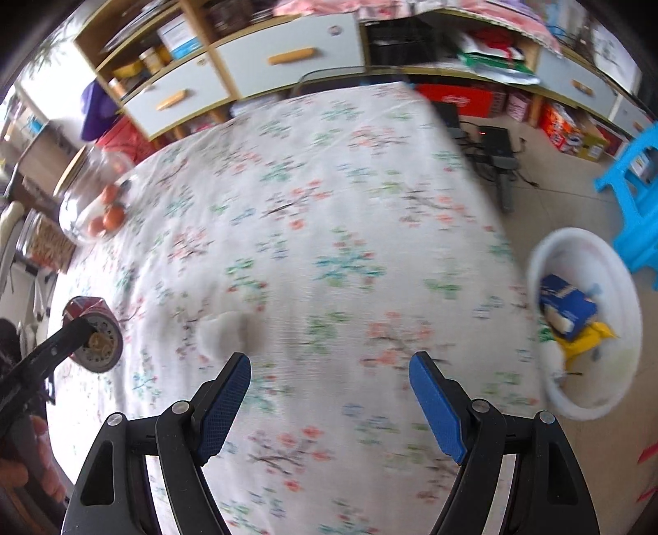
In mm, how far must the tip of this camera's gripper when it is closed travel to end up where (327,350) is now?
35

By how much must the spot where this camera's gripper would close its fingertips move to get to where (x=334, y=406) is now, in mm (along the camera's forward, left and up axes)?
(21, -2, -38)

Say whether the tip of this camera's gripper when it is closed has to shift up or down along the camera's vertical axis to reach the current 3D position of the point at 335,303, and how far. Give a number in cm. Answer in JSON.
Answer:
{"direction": "up", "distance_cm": 2.7}

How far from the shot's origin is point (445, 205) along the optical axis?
0.181 metres

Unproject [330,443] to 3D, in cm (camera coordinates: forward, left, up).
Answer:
(14.2, 0.0, -9.9)

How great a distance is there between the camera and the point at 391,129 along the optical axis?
0.221 meters

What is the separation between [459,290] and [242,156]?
26.1 cm

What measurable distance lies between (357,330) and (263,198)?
0.149m

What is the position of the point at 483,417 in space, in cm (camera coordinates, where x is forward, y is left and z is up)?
(6.2, -4.9, -4.1)

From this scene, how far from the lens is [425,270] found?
0.168 metres

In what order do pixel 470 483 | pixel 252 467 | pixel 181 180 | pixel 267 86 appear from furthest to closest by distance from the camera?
pixel 267 86, pixel 181 180, pixel 252 467, pixel 470 483

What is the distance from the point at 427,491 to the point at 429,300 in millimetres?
131

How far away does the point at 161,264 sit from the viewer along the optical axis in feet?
0.731

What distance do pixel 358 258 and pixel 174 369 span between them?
0.180 m

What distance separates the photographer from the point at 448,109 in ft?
1.590

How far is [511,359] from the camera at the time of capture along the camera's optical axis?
13.5cm

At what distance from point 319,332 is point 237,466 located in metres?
0.121

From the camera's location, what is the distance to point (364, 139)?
22.3 cm

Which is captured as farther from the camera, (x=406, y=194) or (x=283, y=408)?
(x=406, y=194)

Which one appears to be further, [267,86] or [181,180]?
[267,86]

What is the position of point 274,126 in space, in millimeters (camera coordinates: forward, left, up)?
(260, 68, 200)

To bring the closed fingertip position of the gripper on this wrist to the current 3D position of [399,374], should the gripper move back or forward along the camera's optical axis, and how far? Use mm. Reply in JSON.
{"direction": "forward", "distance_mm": 20}

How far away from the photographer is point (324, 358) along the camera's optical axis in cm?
16.2

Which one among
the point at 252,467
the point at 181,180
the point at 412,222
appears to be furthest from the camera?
the point at 181,180

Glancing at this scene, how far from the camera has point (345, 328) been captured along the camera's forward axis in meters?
0.167

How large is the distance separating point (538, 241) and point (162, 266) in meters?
0.734

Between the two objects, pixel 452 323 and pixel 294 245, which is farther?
pixel 294 245
